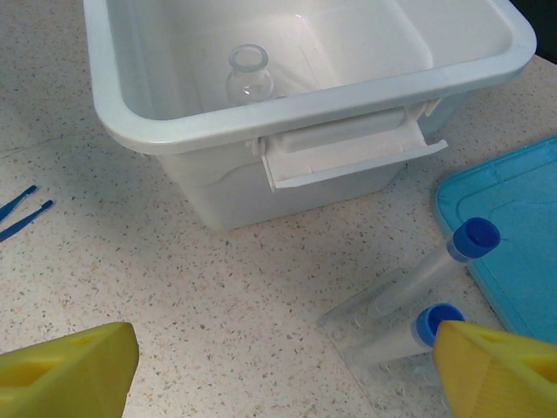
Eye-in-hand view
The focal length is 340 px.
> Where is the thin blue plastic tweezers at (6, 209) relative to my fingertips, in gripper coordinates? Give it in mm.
256 millimeters left, then 63 millimeters down, then 212 millimeters forward.
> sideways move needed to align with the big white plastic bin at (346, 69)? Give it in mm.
71 millimeters right.
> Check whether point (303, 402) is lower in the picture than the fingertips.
Yes.
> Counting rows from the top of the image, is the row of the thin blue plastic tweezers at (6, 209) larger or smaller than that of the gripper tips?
Smaller.
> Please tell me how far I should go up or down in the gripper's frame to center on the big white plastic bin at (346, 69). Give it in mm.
48 millimeters up.
